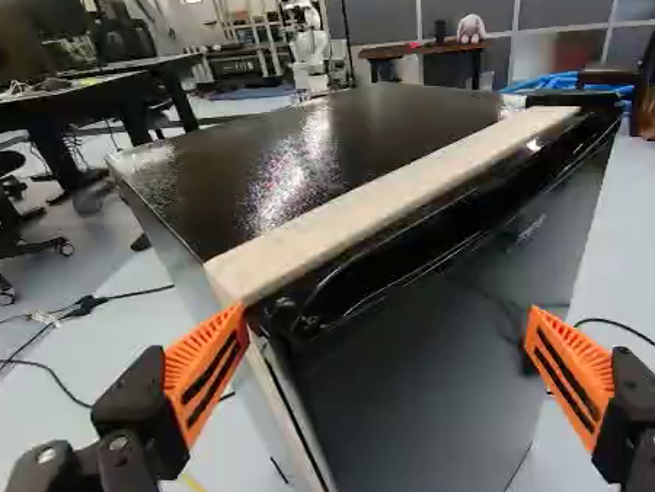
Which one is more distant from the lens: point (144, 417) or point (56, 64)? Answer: Point (56, 64).
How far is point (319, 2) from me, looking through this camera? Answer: ~2.70 meters.
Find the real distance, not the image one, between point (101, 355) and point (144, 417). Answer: ~1.48 meters.
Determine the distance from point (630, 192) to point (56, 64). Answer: ~2.91 meters.
